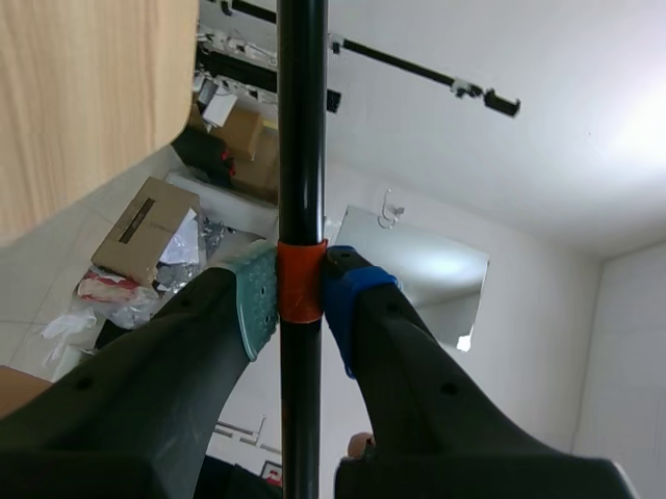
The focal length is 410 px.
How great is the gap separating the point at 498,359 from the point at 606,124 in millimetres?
1363

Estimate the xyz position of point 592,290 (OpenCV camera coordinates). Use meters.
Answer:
(1.514, 0.261, 2.412)

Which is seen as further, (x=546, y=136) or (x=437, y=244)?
(x=437, y=244)

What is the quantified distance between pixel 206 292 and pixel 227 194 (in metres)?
2.15

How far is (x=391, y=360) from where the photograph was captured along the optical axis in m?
0.07

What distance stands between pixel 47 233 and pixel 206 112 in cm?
80.9

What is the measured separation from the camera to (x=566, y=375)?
90.60 inches

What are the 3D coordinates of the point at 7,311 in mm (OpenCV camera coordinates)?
(-1146, 223, 1386)

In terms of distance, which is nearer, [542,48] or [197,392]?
[197,392]

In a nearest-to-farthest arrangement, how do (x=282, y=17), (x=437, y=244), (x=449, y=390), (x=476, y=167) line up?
(x=449, y=390)
(x=282, y=17)
(x=476, y=167)
(x=437, y=244)

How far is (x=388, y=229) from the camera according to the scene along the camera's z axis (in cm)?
244.2

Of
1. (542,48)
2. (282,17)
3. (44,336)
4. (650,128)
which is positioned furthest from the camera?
(44,336)

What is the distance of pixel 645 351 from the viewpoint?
6.492 ft

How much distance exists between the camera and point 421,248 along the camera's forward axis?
7.962 feet

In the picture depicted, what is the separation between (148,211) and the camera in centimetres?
185.6

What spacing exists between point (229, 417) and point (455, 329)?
135.1 cm

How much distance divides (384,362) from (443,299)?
2.40 m

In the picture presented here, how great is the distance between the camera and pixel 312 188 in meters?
0.11

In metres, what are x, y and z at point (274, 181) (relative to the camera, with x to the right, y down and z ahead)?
(-0.364, -0.366, 2.271)

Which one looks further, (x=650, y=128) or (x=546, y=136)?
(x=546, y=136)

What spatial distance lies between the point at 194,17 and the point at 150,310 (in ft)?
5.54

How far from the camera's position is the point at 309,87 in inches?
3.80

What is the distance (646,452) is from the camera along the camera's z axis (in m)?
1.81
